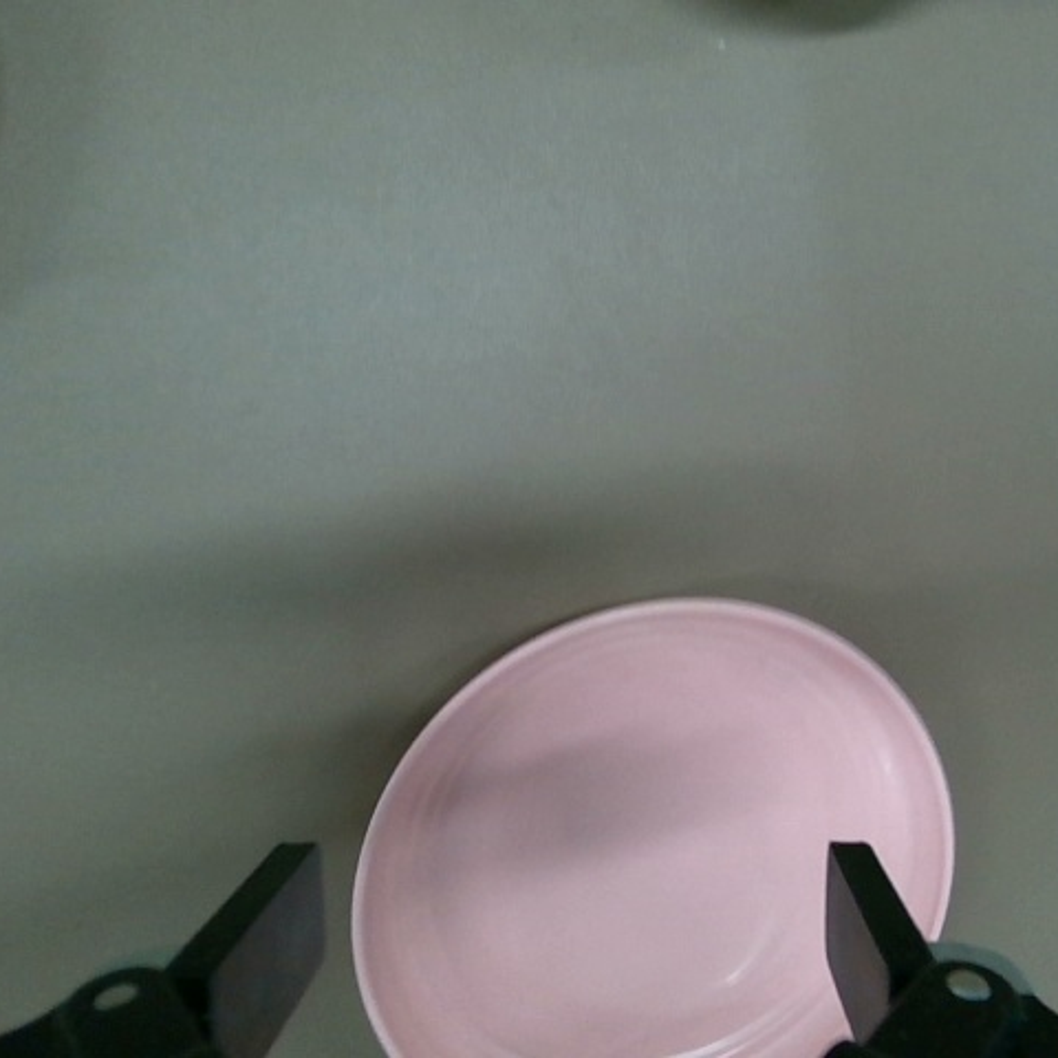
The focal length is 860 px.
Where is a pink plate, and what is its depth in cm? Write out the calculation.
Pixel: (591, 876)
Edge pixels: (369, 828), (951, 828)
Apparent size = 951 - 369 = 582 px
Actual size ≈ 19.0 cm
Depth = focal length * actual size / apparent size = 860 * 19.0 / 582 = 28.1 cm
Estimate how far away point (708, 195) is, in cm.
26.4
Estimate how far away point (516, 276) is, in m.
0.257
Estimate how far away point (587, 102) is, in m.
0.253
